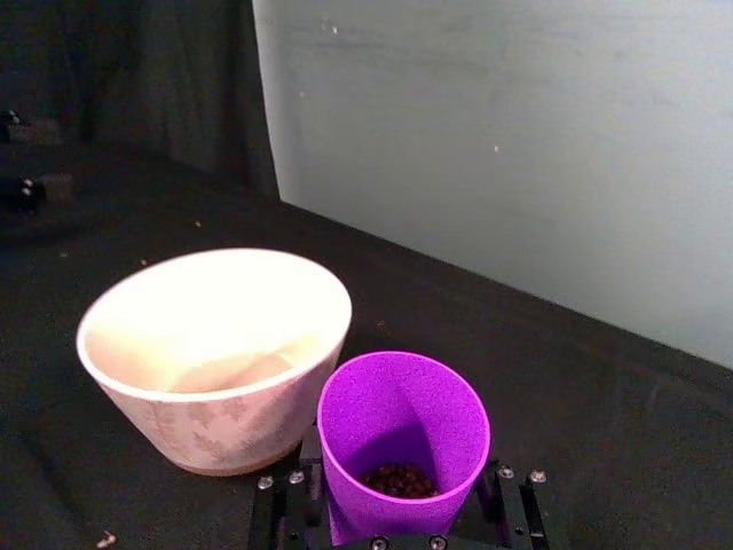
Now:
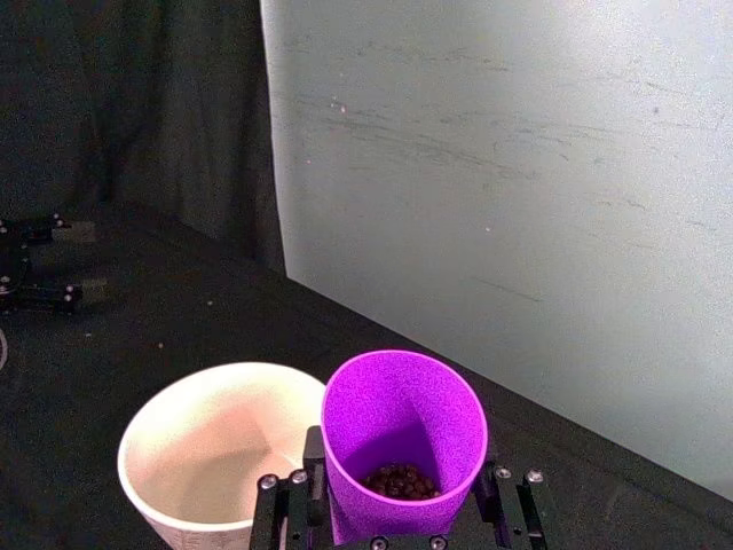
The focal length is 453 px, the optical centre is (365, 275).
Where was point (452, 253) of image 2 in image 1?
[459, 179]
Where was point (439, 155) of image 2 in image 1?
[441, 69]
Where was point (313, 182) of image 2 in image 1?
[306, 116]
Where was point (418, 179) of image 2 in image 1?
[419, 99]
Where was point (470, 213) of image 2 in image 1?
[476, 131]
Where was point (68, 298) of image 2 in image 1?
[26, 192]
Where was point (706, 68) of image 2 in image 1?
out of view
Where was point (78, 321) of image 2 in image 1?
[53, 245]
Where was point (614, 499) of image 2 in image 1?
[656, 391]
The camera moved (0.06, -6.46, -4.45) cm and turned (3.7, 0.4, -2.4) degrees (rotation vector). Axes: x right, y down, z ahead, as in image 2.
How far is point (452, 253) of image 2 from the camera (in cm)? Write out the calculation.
Same point in image 1: (459, 179)
Lens distortion: small
Corrected for the turn = (459, 179) rotated by (-3.7, -0.4, 2.4) degrees = (458, 213)
Parallax in y = 213 − 253 = -40 px
Pixels from centre = 213 − 275 = -62 px
Depth = (focal length × move down − pixels from centre × move ahead) ÷ parallax = (453 × (-6.46) − (-62) × (-4.45)) ÷ (-40) = (-2926.38 − 275.9) ÷ (-40) = -3202.28 ÷ (-40) = 80.1 cm
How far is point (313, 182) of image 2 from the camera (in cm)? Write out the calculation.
Same point in image 1: (306, 116)
Lens distortion: small
Corrected for the turn = (306, 116) rotated by (-3.7, -0.4, 2.4) degrees = (310, 146)
Parallax in y = 146 − 182 = -36 px
Pixels from centre = 146 − 275 = -129 px
Depth = (focal length × move down − pixels from centre × move ahead) ÷ parallax = (453 × (-6.46) − (-129) × (-4.45)) ÷ (-36) = (-2926.38 − 574.05) ÷ (-36) = -3500.43 ÷ (-36) = 97.2 cm
